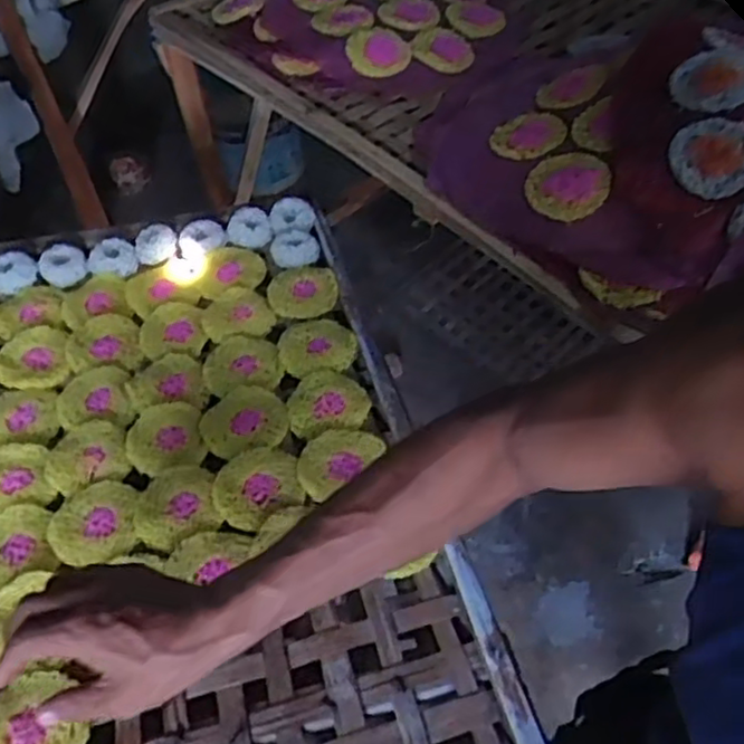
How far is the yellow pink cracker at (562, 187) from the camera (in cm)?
71.9
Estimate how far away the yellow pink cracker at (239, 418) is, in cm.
70.5
